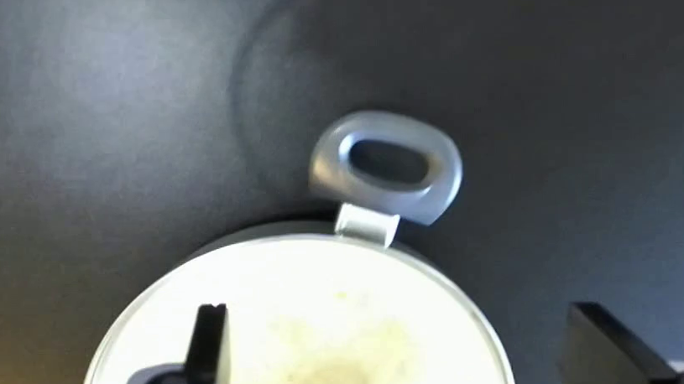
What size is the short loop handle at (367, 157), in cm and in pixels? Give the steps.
Physical span: about 8.0 cm
Opposite edges: (316, 143), (461, 183)
Apparent span = sqrt((461 - 316)^2 + (183 - 143)^2) = 150 px
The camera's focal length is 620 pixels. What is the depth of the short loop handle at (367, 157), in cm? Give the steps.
Depth = focal length * physical span / apparent span = 620 * 8.0 / 150 = 33.1 cm
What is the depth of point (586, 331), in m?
0.15
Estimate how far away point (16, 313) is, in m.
0.43
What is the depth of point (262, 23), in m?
0.37
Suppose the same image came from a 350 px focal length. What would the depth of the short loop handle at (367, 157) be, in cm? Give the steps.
Depth = focal length * physical span / apparent span = 350 * 8.0 / 150 = 18.7 cm
